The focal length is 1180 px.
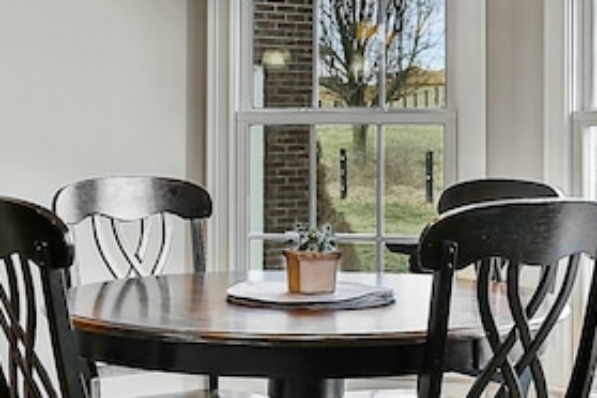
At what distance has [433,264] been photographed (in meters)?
2.05

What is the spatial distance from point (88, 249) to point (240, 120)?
724mm

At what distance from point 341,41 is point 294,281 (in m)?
1.72

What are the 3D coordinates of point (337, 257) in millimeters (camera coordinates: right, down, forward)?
(89, 135, 2714)

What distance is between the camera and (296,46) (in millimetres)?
4310

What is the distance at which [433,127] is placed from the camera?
4.14 m

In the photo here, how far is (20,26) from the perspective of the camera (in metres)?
4.09

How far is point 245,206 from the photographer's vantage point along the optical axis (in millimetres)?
4367

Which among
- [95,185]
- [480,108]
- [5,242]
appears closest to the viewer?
[5,242]

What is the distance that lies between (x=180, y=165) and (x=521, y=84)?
4.31ft

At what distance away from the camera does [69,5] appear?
419 centimetres

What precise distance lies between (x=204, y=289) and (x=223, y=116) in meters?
1.58

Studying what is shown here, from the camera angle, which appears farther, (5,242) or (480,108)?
(480,108)

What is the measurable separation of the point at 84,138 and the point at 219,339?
7.17 ft

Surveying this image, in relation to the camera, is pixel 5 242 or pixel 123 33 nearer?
pixel 5 242

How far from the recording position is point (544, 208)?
212 cm

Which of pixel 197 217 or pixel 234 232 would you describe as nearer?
pixel 197 217

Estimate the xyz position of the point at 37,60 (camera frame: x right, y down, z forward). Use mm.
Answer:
(-915, -484, 4133)

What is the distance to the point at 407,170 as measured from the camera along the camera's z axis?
4.18 m

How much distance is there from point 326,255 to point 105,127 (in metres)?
1.82

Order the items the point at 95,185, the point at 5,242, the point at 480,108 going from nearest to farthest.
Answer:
the point at 5,242, the point at 95,185, the point at 480,108

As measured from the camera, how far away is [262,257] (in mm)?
4386

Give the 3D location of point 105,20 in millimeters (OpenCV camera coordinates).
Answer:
(-699, -649, 4276)
